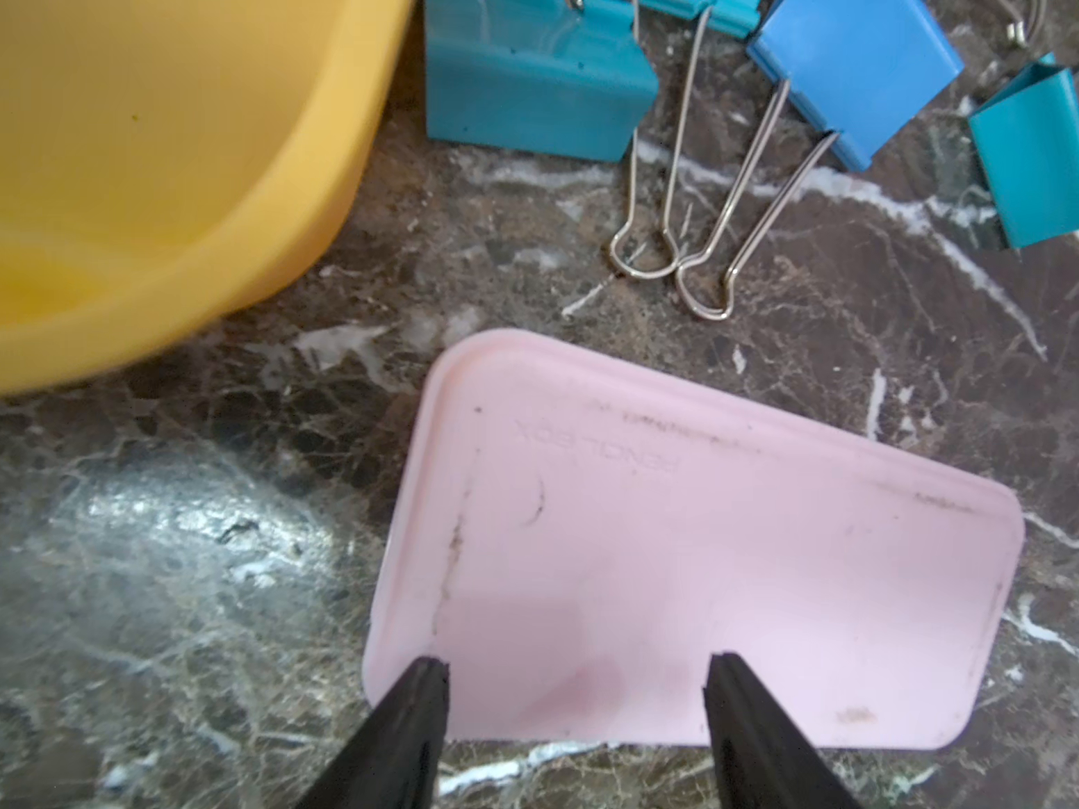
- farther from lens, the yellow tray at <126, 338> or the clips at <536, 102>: the clips
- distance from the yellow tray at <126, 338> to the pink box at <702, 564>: 4.5 in
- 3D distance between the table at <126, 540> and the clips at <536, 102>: 5.2 in
